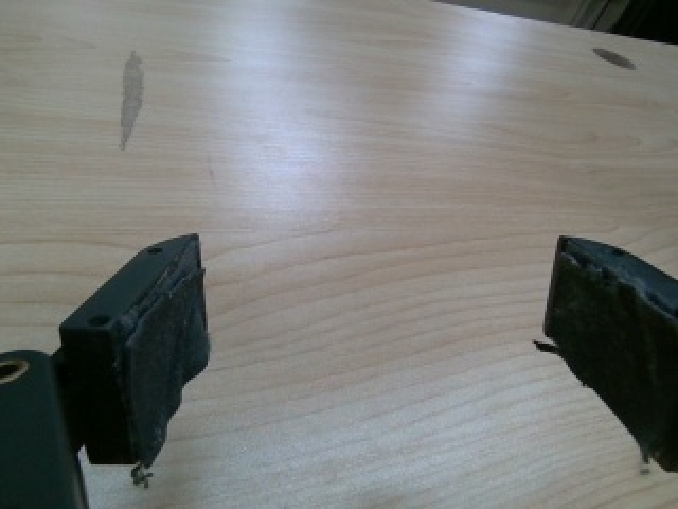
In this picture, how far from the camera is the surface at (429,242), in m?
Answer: 0.196 meters
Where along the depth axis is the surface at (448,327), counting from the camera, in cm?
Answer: 16.5 centimeters
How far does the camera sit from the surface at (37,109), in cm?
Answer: 19.1 centimeters
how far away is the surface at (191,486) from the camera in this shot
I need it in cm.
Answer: 10.9 centimeters
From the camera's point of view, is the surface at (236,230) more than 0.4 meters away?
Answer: No
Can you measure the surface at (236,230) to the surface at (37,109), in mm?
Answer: 106 millimeters
